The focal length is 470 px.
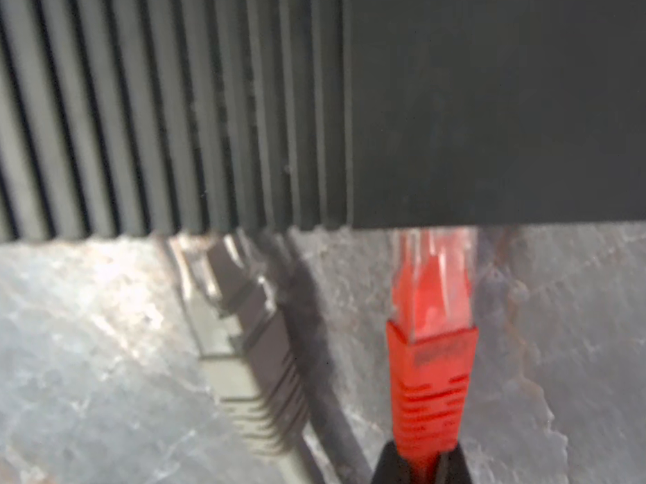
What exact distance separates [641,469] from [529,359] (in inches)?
1.83

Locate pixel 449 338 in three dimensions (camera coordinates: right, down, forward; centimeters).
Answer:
(2.1, 1.4, 7.4)

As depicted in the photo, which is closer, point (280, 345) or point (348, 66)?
point (348, 66)

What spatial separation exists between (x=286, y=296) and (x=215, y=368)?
0.017 m

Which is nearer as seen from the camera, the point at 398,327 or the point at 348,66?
the point at 348,66

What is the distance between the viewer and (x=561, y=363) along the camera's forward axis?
0.094m

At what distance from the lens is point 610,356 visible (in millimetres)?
93

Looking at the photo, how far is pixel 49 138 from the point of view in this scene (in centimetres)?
5.1

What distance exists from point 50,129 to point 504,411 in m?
0.094

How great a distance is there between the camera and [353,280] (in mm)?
88

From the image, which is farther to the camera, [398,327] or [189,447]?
[189,447]

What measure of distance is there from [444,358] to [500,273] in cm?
2.2

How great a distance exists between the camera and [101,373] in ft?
0.324

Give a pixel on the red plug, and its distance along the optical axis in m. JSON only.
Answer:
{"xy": [431, 370], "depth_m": 0.076}

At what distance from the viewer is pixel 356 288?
0.291 feet

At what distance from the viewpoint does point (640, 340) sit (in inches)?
3.58

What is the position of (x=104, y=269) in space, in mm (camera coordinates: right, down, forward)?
(-36, 4, 90)

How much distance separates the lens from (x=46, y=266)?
9.0 centimetres
